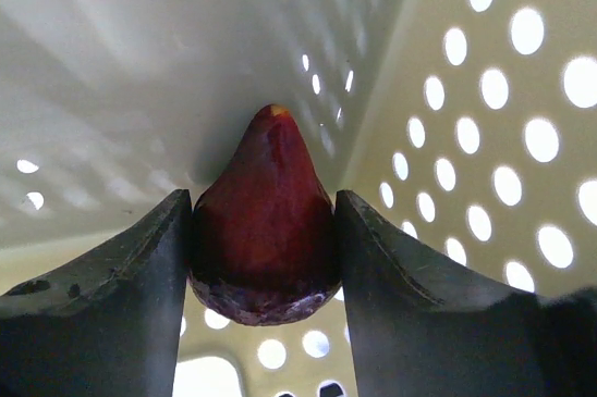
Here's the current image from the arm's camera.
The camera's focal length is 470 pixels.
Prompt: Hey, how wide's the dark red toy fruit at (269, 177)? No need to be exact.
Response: 0.04 meters

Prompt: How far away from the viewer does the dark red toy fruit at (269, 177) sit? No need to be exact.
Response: 0.13 meters

